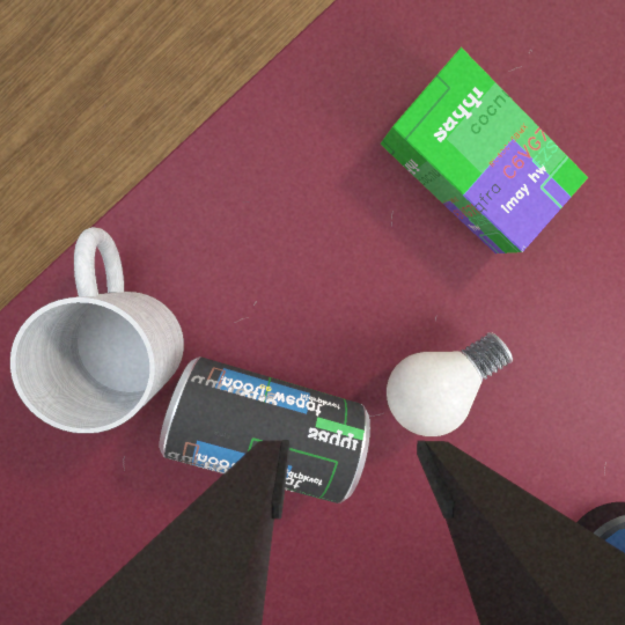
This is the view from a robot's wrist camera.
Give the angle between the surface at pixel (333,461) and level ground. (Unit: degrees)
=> Approx. 8°
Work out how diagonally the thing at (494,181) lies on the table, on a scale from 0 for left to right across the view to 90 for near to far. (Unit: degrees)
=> Approx. 41°
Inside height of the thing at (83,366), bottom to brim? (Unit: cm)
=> Approx. 6.5 centimetres
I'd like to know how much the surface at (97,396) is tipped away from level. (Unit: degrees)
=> Approx. 89°
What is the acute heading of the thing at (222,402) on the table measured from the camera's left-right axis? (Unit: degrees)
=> Approx. 18°
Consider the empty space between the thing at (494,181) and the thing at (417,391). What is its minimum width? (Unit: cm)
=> Approx. 5.6 centimetres
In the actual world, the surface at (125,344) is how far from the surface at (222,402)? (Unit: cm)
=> Approx. 9.8 centimetres
